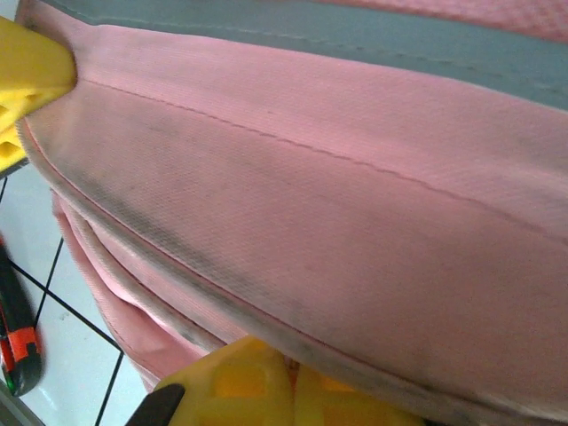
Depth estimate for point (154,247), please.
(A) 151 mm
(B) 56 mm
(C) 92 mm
(C) 92 mm
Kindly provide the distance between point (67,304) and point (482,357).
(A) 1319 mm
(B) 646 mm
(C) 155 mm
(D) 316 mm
(D) 316 mm
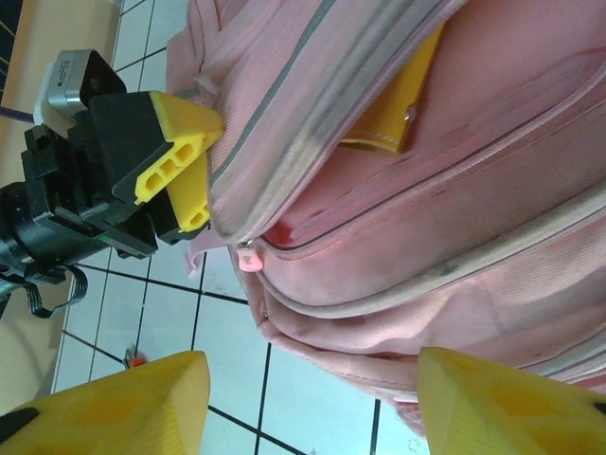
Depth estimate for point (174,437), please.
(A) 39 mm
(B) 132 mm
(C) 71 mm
(C) 71 mm
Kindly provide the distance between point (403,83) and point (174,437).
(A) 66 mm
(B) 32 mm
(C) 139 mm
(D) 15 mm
(C) 139 mm
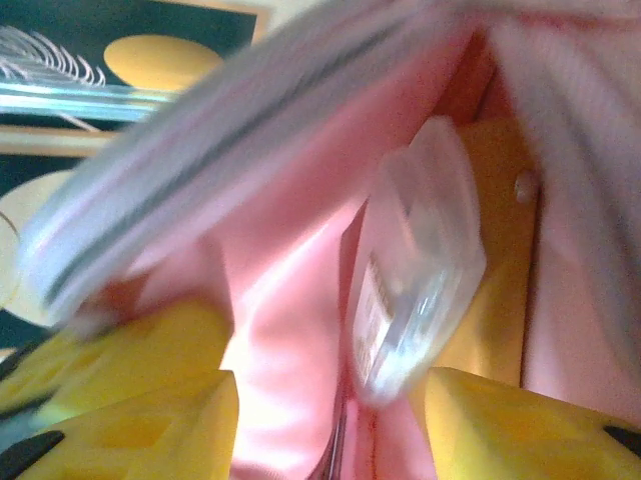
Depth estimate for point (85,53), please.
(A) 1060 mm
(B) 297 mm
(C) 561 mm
(C) 561 mm
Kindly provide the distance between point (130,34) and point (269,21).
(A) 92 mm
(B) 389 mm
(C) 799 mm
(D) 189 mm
(D) 189 mm
